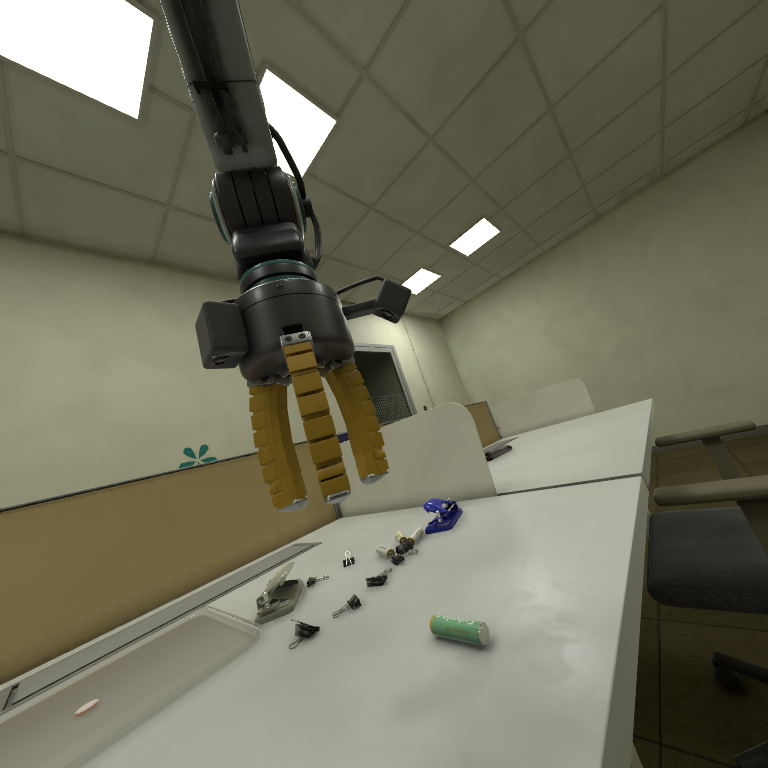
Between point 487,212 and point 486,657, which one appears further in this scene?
point 487,212

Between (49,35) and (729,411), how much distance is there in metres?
5.133

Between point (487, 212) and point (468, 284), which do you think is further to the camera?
point (468, 284)

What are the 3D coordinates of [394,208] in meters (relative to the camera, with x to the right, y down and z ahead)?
(0.084, -1.407, 2.405)

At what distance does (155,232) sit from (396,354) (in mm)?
2560

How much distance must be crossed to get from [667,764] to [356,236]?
118.27 inches

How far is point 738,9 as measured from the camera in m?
1.771

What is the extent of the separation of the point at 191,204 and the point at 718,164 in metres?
4.606

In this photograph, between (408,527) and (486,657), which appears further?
(408,527)

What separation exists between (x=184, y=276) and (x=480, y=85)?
2.342m

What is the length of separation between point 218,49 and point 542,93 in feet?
8.417

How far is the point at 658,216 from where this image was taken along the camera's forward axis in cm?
316.2

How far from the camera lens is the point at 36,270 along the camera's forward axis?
5.642 feet

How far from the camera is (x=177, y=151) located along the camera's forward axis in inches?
61.76

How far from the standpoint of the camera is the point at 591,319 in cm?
359.9

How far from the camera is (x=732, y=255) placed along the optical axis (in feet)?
9.302

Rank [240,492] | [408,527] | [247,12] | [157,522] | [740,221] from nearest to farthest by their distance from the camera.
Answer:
[408,527] < [157,522] < [240,492] < [247,12] < [740,221]

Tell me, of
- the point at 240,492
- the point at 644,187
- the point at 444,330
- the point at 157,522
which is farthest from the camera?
the point at 444,330

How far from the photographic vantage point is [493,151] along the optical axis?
2.183 m

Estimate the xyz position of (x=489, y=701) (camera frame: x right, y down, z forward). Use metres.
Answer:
(0.064, 0.192, 0.182)

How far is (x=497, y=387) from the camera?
4.407 meters

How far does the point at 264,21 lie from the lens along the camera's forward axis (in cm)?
123.0

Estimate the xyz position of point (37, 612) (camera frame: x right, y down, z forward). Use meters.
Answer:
(-0.627, 0.414, 0.543)
